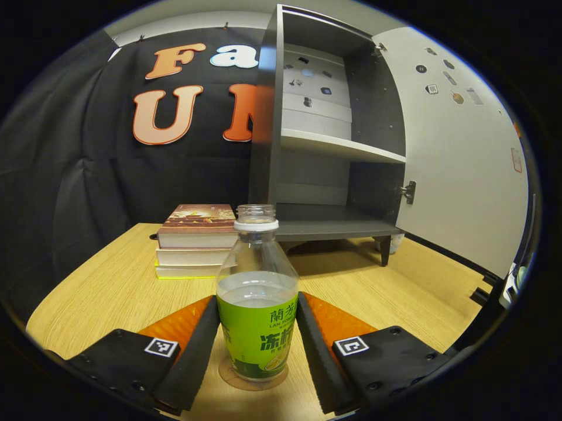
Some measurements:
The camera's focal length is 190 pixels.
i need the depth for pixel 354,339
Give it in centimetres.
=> roughly 6.6 cm
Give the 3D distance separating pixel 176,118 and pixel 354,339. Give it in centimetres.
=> roughly 83.3 cm
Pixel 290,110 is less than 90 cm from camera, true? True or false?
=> true
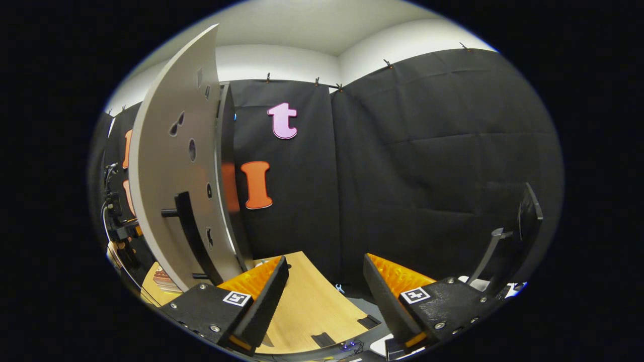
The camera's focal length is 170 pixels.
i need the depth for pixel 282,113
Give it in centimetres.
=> roughly 97.8 cm
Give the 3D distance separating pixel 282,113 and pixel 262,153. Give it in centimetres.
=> roughly 35.0 cm
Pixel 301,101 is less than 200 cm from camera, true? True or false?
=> true
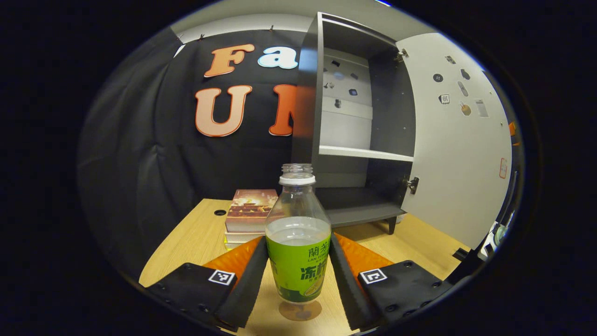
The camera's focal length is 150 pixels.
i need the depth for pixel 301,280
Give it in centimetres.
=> roughly 10.4 cm
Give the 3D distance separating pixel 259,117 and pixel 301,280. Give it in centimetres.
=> roughly 71.2 cm
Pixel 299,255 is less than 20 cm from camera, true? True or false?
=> true
